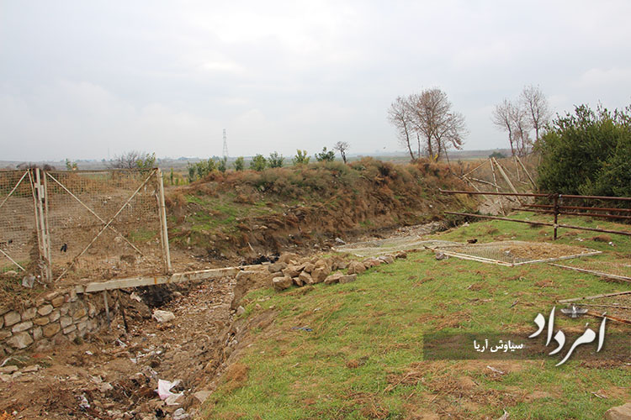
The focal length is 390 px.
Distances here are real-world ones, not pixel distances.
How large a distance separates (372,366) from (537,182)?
1404cm

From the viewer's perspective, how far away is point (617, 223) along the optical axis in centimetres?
1096

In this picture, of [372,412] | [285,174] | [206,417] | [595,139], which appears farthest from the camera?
[285,174]

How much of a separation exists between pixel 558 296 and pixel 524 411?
2669 mm

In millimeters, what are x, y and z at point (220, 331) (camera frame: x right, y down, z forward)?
(-1865, 2375, 7656)

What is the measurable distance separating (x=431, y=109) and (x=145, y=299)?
31657 millimetres

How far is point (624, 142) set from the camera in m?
11.9

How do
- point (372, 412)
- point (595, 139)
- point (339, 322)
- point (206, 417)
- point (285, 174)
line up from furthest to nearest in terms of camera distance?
point (285, 174) → point (595, 139) → point (339, 322) → point (206, 417) → point (372, 412)

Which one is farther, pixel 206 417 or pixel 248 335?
pixel 248 335

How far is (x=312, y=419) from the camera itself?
345 cm

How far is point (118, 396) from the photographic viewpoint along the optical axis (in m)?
5.82

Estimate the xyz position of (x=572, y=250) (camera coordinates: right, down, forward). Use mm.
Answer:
(4949, 786, 7547)

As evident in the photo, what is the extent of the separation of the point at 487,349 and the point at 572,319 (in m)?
1.18

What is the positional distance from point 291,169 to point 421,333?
18.4 m

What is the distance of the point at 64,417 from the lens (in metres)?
5.06

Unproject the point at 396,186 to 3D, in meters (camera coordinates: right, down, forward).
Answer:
(5.10, -1.51, 24.64)

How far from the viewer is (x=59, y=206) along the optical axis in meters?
7.57

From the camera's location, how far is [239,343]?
5.84 meters

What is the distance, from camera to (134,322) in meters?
8.60

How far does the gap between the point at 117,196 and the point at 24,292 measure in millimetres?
2280

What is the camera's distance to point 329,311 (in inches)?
225

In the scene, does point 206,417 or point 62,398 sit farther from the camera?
point 62,398

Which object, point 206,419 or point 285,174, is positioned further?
point 285,174
